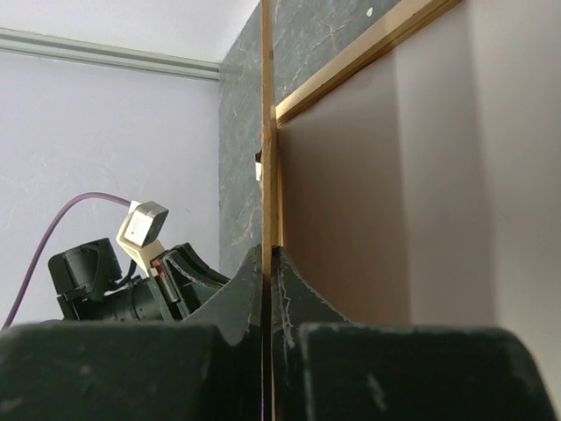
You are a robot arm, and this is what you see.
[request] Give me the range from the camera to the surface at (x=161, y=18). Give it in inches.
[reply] Around 24.0 inches.
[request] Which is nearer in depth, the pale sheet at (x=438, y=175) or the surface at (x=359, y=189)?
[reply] The pale sheet at (x=438, y=175).
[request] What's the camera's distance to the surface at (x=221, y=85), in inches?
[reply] Around 27.7 inches.
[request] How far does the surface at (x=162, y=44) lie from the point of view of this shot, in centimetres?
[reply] Around 69.1 centimetres.
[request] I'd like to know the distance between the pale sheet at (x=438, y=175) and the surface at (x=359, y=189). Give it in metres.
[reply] Around 0.078 metres.
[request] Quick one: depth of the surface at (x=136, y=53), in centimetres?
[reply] Around 71.0 centimetres.
